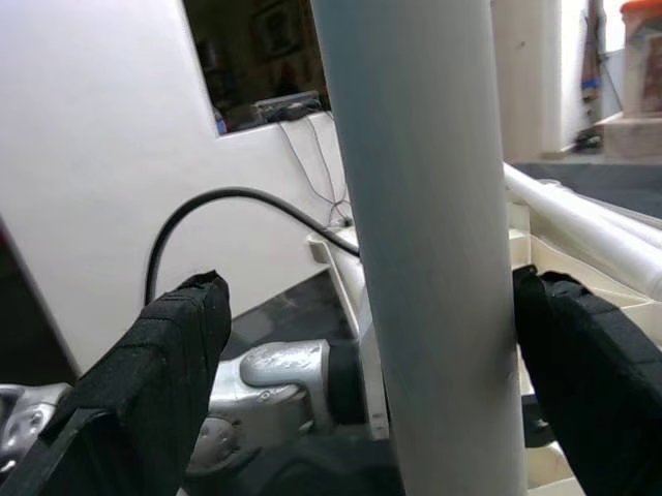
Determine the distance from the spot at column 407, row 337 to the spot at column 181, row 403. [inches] Roughly 1.8 in in a straight line.
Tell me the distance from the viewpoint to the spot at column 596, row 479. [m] The spot at column 596, row 479 sits about 0.071 m away.
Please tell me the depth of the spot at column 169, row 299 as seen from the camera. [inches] About 3.4 in from the camera.
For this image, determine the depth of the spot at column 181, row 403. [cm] It's 7.5 cm away.
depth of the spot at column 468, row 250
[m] I'd estimate 0.083 m.
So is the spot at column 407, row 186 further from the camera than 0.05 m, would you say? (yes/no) yes
